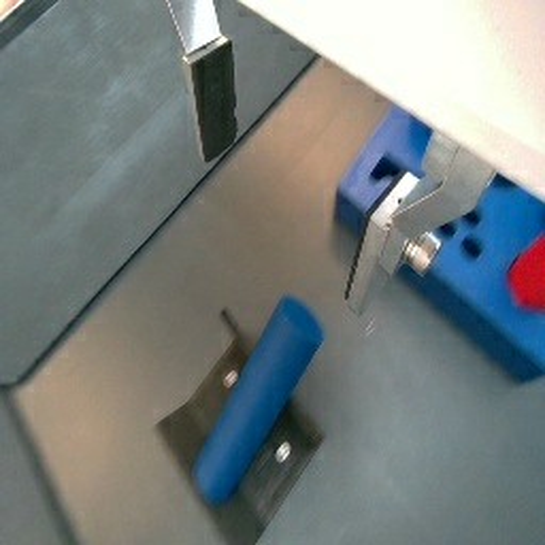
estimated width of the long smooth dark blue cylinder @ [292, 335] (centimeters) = 3.7
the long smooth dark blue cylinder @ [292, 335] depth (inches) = 9.3
